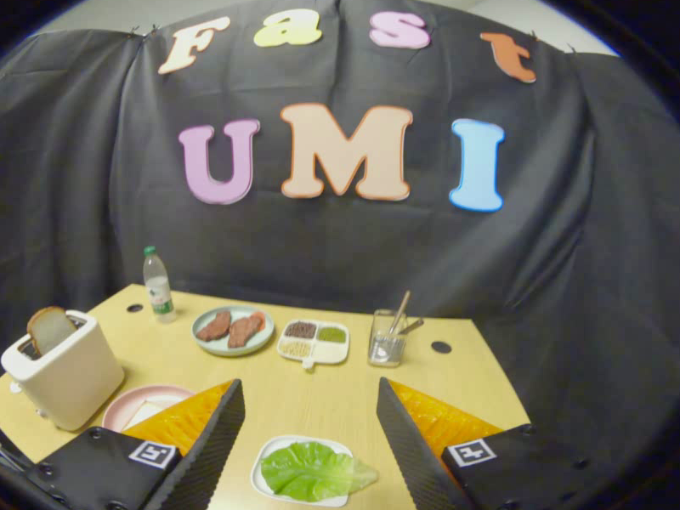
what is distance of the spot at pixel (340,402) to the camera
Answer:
0.460m
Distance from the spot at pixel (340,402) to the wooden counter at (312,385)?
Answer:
0.074m
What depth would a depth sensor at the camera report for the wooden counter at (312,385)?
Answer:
0.502m
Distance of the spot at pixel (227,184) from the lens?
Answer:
0.825m
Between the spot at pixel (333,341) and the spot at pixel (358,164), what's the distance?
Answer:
0.561m
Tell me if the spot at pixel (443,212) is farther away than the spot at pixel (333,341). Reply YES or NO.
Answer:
YES
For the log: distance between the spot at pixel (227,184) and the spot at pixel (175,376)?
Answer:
0.665m
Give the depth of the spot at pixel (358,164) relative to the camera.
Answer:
0.773m
